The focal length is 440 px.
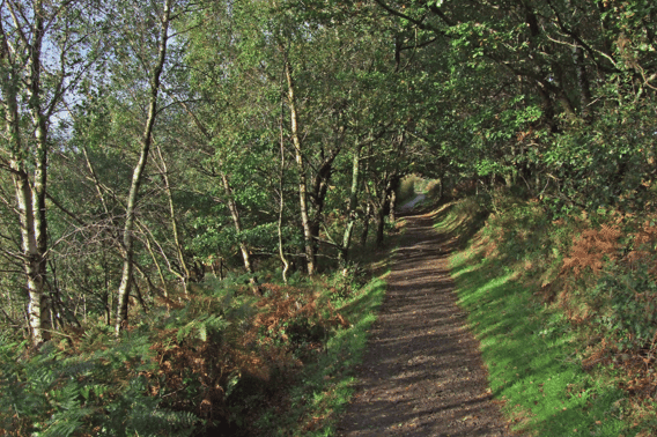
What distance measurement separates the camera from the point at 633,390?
5538 mm

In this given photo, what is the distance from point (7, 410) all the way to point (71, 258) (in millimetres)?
3392

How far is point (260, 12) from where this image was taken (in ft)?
43.3

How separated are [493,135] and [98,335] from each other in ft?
34.1

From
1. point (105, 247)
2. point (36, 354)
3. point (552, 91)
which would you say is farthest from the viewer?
point (552, 91)

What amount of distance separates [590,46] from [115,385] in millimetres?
10723

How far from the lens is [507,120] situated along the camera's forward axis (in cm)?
1168

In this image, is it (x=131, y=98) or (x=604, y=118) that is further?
(x=131, y=98)

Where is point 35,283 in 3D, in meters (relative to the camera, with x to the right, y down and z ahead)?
(-5.12, 1.14, 7.73)

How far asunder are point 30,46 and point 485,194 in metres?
21.0

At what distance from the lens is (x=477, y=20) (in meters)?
11.1

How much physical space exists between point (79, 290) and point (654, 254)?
13670mm

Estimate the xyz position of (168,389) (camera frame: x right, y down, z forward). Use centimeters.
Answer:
(-251, 268, 689)

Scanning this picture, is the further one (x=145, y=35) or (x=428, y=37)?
(x=428, y=37)

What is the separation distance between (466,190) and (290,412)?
89.9 feet

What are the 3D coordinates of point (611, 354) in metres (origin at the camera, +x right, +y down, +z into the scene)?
(4.09, 1.97, 6.34)

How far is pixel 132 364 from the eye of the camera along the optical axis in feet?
21.2

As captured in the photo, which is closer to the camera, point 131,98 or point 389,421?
point 389,421

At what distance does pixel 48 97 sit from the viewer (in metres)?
8.40

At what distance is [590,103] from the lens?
972 cm

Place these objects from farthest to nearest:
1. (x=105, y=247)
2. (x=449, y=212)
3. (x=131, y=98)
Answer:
1. (x=449, y=212)
2. (x=131, y=98)
3. (x=105, y=247)

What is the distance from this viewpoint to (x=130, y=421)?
221 inches

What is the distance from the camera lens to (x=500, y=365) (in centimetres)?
808
